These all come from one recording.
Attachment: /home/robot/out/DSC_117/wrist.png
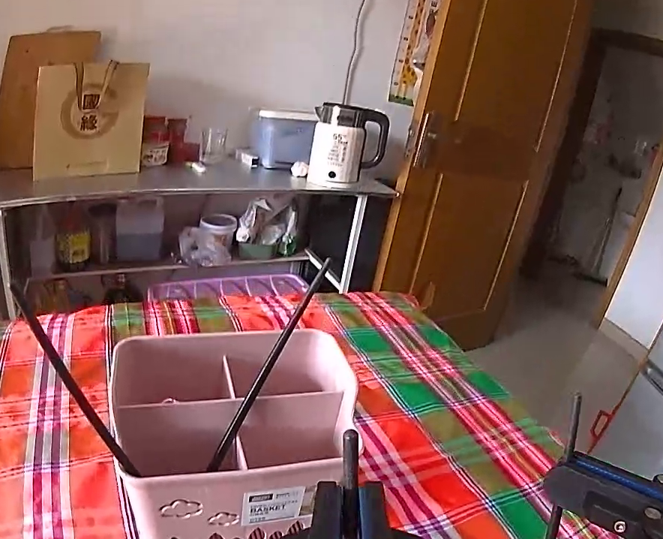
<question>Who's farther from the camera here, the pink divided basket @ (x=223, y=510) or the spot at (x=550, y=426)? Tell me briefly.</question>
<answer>the spot at (x=550, y=426)</answer>
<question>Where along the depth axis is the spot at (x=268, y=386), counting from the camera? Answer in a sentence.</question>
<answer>The camera is 1.0 ft from the spot at (x=268, y=386).</answer>
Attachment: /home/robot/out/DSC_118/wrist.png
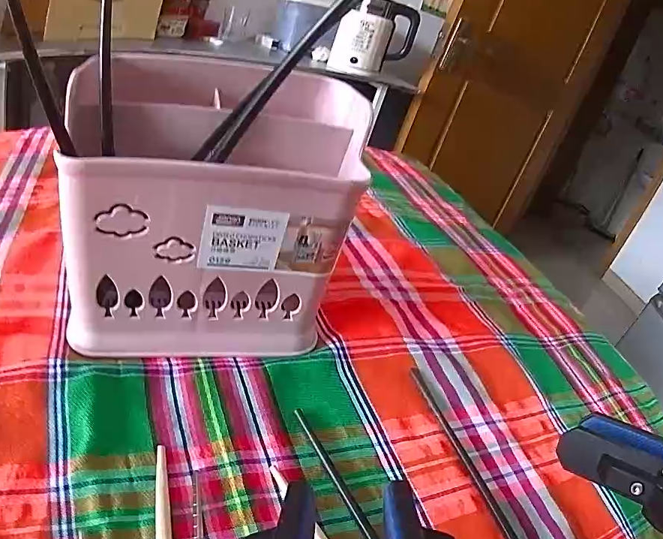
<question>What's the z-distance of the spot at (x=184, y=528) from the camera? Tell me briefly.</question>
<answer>0.5 ft or so.</answer>
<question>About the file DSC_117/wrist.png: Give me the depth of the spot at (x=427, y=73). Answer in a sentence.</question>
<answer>The spot at (x=427, y=73) sits about 4.2 ft away.</answer>
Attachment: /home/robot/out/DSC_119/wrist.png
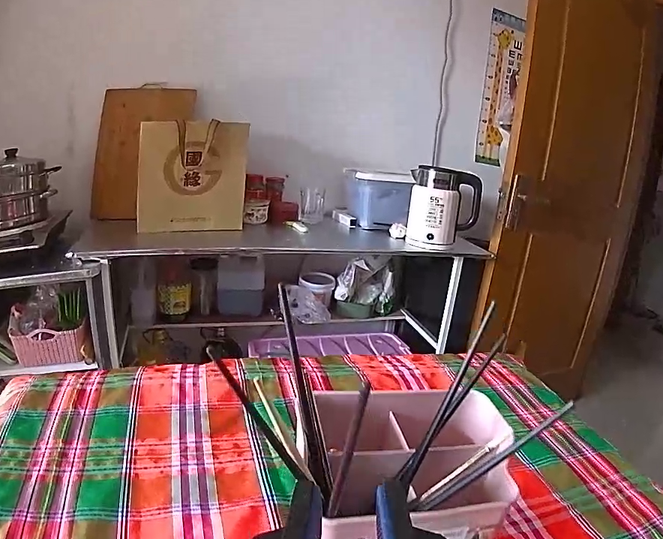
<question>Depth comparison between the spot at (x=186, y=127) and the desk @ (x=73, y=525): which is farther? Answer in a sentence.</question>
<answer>The farther one is the spot at (x=186, y=127).</answer>
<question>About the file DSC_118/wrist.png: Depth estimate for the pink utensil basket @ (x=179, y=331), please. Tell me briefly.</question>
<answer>Depth: 0.8 ft.</answer>
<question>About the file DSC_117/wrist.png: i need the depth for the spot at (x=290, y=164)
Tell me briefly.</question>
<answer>4.7 ft.</answer>
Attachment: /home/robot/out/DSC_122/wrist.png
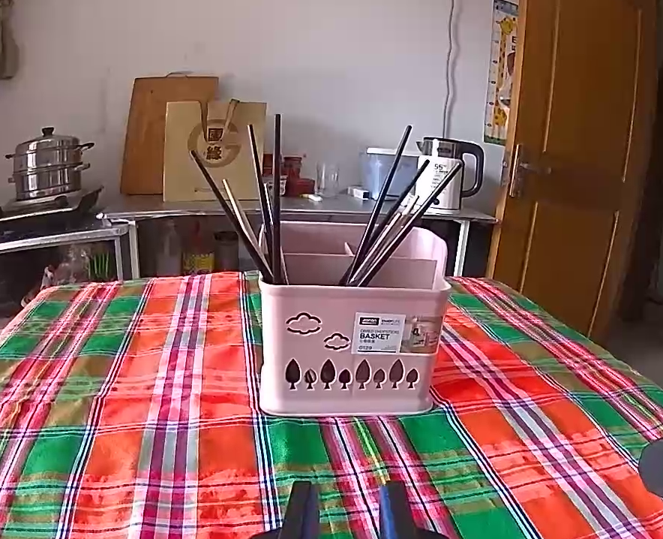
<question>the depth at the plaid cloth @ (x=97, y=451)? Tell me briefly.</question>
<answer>Around 0.9 ft.</answer>
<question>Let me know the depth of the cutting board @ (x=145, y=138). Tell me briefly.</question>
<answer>Maybe 4.9 ft.</answer>
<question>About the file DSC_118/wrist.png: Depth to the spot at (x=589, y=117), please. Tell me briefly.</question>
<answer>Estimated at 9.2 ft.</answer>
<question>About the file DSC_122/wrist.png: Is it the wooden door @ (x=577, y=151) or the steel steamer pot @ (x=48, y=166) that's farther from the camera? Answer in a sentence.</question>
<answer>The wooden door sits farther back.</answer>
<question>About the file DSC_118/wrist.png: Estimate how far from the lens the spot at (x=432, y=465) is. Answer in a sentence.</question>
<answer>The spot at (x=432, y=465) sits about 0.7 ft away.</answer>
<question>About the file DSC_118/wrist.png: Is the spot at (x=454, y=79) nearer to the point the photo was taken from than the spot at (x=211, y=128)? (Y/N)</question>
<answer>N</answer>
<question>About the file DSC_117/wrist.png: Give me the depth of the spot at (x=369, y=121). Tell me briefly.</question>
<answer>Depth: 4.2 ft.</answer>
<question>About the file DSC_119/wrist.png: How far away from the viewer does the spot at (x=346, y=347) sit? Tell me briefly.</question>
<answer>5.0 ft or so.</answer>
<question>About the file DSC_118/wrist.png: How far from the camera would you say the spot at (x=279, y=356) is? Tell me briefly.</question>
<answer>Depth: 0.8 ft.</answer>
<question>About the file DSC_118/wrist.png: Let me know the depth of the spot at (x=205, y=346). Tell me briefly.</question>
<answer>Roughly 0.8 ft from the viewpoint.</answer>
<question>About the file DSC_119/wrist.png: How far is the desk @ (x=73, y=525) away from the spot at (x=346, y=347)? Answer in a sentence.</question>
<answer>I get 4.1 ft.</answer>
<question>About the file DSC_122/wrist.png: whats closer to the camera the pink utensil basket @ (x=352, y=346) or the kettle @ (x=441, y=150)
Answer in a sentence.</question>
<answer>I'd say the pink utensil basket.</answer>
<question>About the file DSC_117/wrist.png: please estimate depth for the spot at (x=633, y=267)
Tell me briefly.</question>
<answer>Approximately 8.1 ft.</answer>
